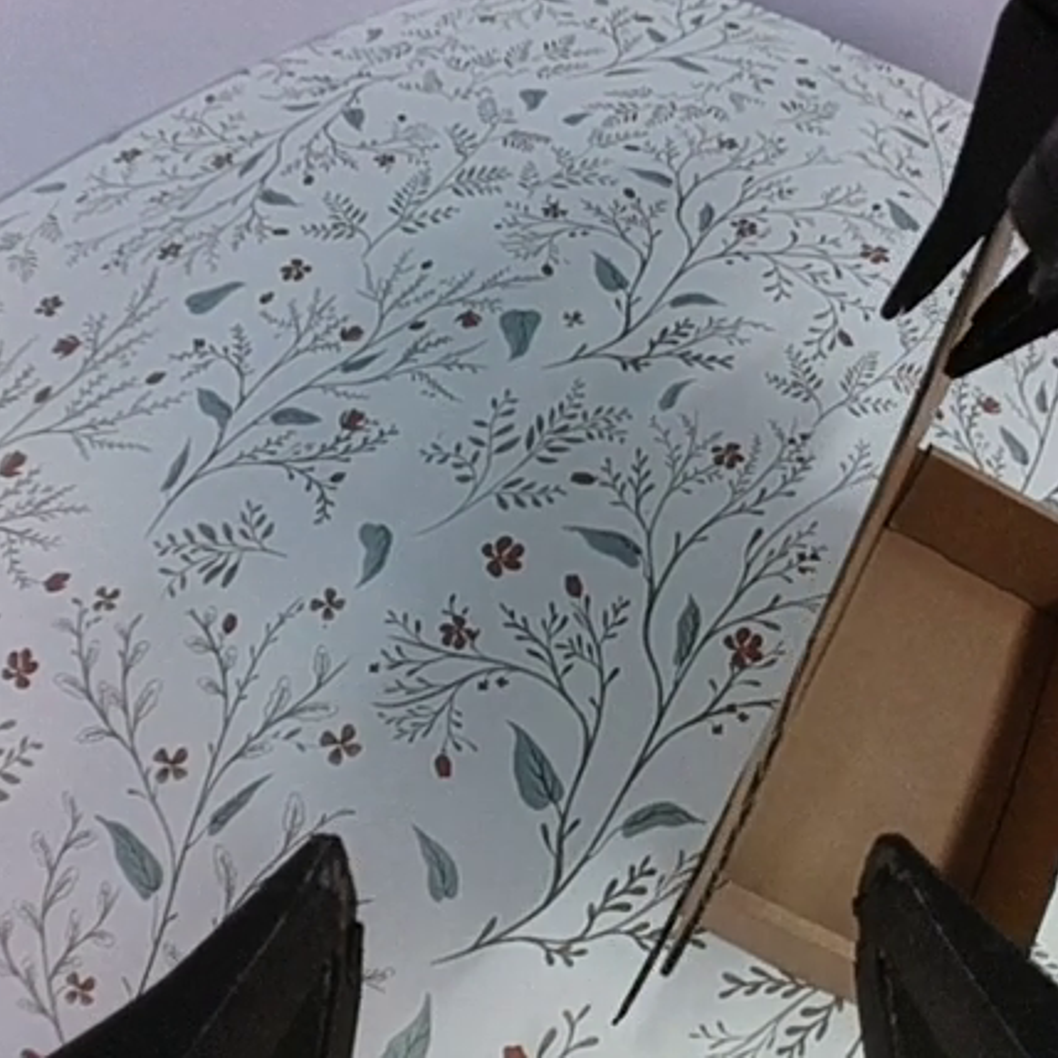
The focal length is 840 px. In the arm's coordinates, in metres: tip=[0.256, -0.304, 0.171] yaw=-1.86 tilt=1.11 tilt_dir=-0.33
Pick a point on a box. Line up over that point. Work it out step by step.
Box: pixel (940, 718)
Going straight down, the gripper lands at: (557, 968)
Offset right in the image: about 0.139 m
Offset up in the image: about 0.084 m
Image right, in the arm's axes = (cos(yaw), sin(yaw)) = (cos(-1.86), sin(-1.86)) = (-0.285, -0.958)
Image up, in the arm's axes = (-sin(yaw), cos(yaw)) = (0.958, -0.285)
Move = offset right * image right + offset up * image up = 0.139 * (-0.285, -0.958) + 0.084 * (0.958, -0.285) = (0.041, -0.157) m
Target = tip + move = (0.256, -0.304) + (0.041, -0.157) = (0.297, -0.461) m
Distance to move = sqrt(0.041^2 + (-0.157)^2) = 0.162 m
Already lined up (within 0.02 m)? 0.162 >= 0.02, so no
